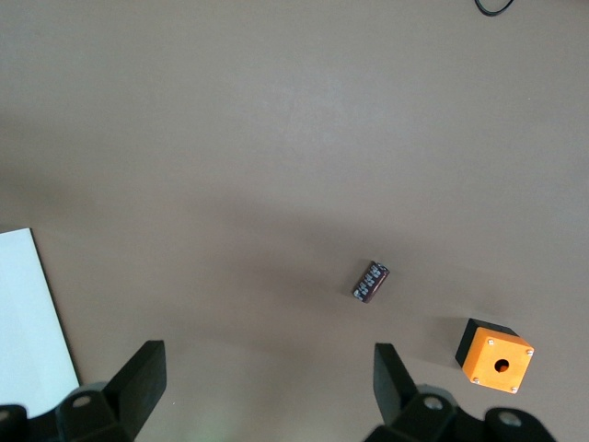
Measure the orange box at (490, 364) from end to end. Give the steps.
Physical size ≈ 9.5 cm
Endpoints: (483, 385), (504, 327)
Size in the image = √((504 - 483)² + (385 - 327)²) = 62 px
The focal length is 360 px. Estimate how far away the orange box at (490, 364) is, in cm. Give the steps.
Distance = focal length × physical size / size in the image = 360 × 9.5 / 62 = 55.2 cm
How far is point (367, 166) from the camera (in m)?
0.54
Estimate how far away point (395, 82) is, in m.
0.52
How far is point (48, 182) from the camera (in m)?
0.57
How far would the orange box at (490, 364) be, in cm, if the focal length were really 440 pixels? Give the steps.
Distance = focal length × physical size / size in the image = 440 × 9.5 / 62 = 67.4 cm
